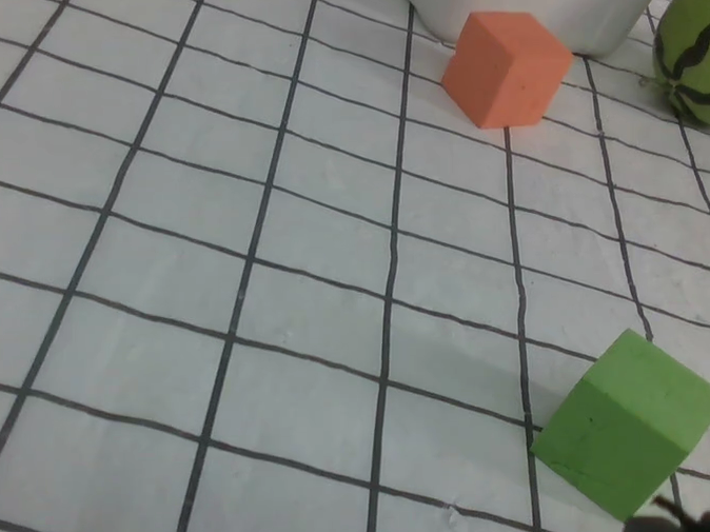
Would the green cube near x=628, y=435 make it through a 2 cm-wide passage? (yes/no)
No

